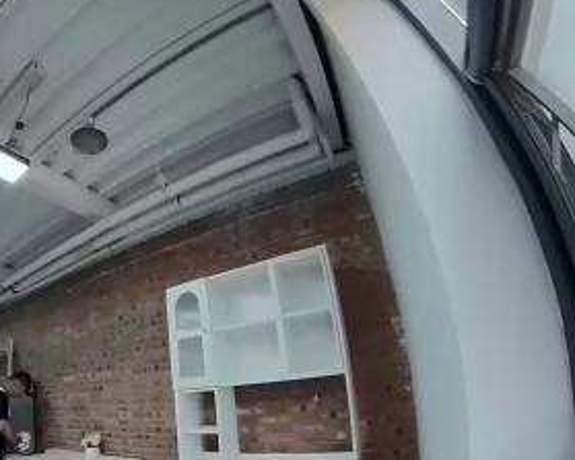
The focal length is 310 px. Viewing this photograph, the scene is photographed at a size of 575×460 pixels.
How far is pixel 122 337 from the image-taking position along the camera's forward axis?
2.119 meters

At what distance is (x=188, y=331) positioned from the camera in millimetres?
1672

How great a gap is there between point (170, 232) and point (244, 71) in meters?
1.276

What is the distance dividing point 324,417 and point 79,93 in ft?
7.564

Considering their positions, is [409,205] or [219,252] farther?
[219,252]

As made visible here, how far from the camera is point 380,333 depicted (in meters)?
1.705

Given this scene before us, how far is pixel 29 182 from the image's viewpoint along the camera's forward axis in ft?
5.538

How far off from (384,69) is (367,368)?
1.385 m

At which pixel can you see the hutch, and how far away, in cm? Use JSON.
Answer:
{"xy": [260, 351], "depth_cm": 175.3}

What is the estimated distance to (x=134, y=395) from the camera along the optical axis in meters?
1.893

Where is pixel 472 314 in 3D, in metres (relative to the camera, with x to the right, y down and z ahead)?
(0.396, 0.151, 0.639)

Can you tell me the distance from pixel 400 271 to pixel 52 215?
266.9 cm

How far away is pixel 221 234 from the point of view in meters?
2.226

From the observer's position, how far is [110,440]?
1770 mm

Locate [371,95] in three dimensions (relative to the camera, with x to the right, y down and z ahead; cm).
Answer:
(24.3, -37.4, 92.2)

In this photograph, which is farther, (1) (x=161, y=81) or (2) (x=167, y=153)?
(2) (x=167, y=153)

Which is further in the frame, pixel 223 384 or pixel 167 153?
pixel 167 153

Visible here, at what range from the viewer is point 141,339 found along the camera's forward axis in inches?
81.51
